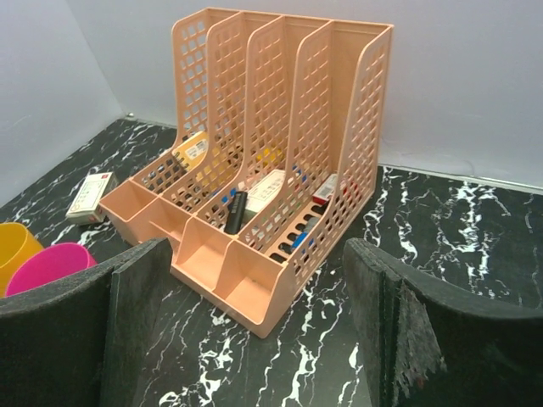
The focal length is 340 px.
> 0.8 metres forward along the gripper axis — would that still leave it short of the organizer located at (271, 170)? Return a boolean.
False
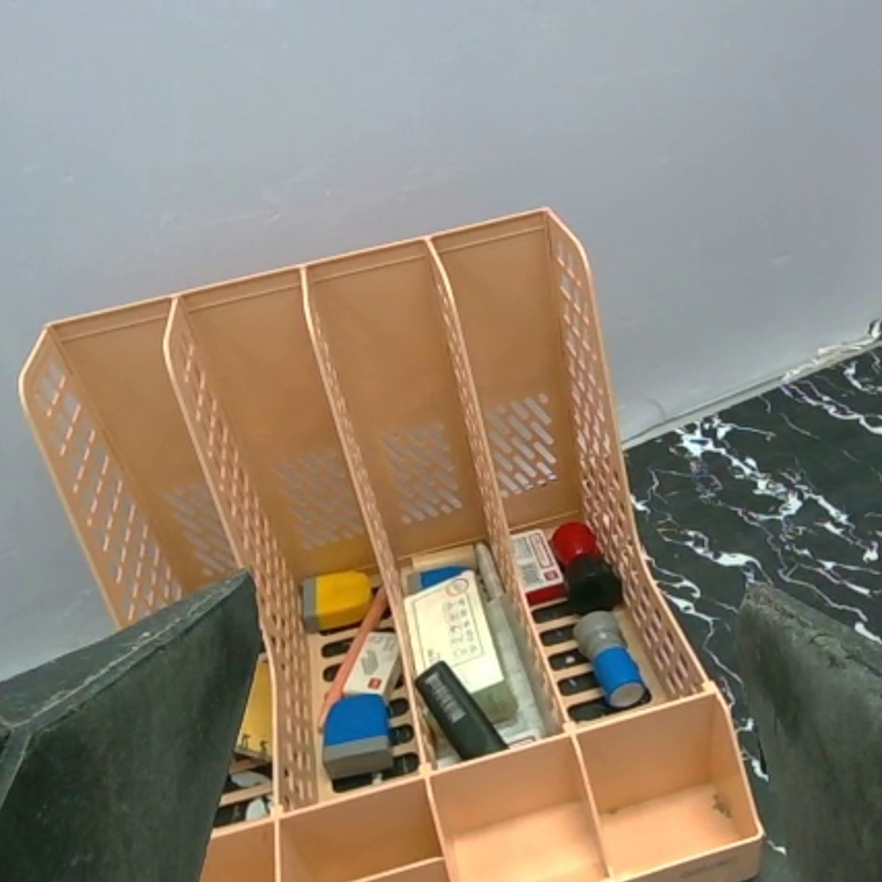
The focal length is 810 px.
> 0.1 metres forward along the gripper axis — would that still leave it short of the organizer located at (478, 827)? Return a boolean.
False
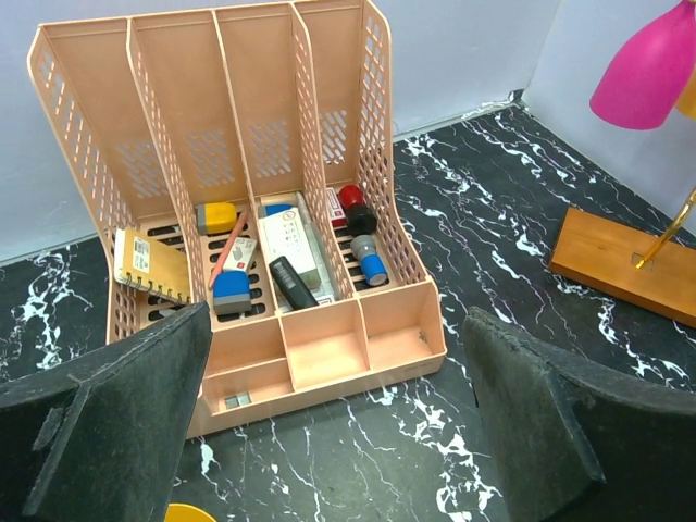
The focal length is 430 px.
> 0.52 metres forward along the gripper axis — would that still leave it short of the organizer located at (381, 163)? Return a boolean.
False
